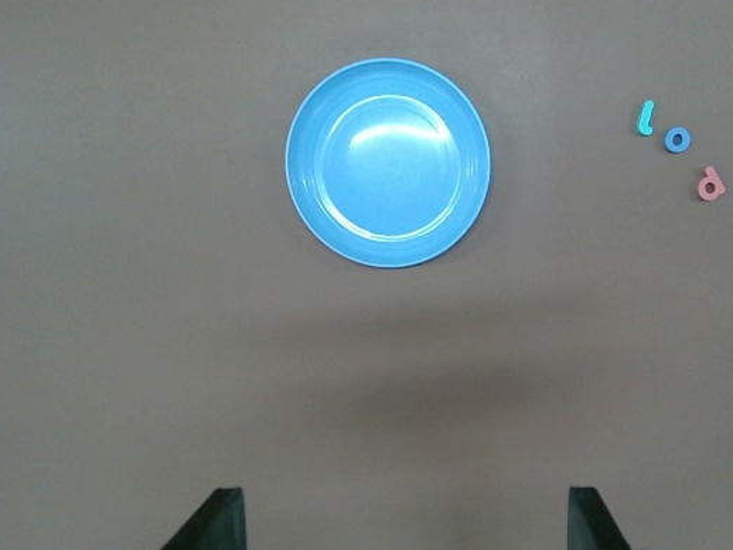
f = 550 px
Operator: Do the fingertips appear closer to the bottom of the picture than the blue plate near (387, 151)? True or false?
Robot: True
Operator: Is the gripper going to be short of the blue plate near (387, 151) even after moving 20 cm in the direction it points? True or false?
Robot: True
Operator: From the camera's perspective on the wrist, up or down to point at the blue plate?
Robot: up
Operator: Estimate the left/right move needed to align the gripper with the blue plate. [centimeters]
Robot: left 4.6
